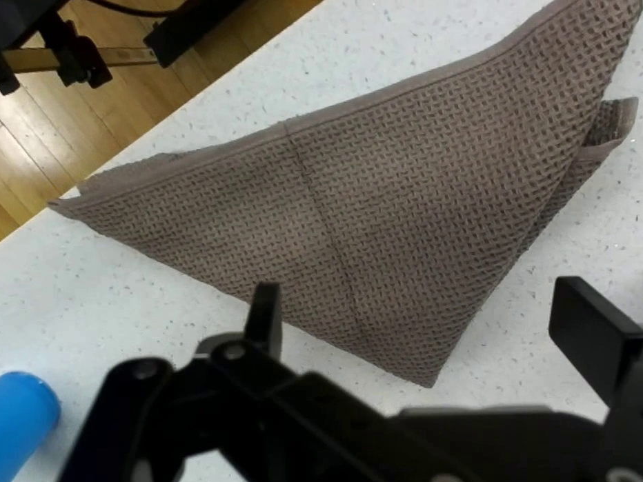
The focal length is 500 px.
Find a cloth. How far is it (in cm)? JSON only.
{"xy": [359, 206], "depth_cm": 28.0}
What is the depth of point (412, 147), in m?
0.268
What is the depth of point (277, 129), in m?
0.276
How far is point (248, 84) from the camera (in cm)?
28.4
